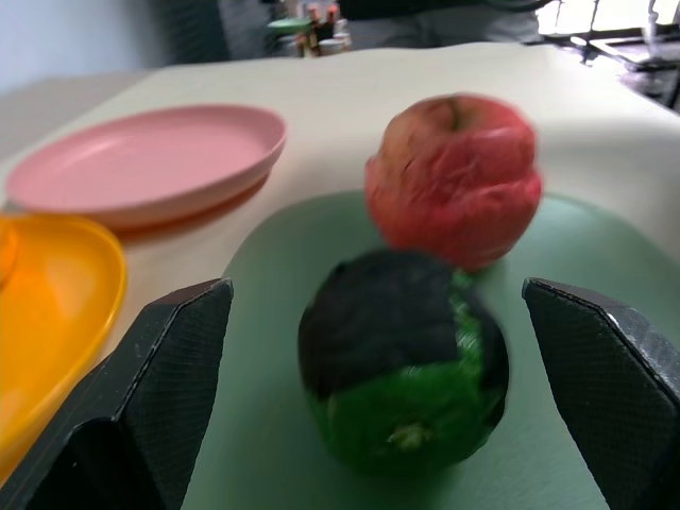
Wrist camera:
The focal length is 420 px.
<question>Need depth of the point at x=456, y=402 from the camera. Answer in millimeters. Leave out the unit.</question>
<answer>94</answer>
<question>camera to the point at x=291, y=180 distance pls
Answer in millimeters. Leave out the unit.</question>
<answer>293</answer>
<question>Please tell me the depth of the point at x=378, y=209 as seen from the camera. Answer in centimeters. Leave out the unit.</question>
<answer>17.9</answer>
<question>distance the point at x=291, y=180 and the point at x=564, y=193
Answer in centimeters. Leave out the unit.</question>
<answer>17.4</answer>
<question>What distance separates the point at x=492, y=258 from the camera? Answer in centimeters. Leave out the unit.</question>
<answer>18.2</answer>
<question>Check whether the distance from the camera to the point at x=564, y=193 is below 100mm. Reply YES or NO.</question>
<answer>NO</answer>
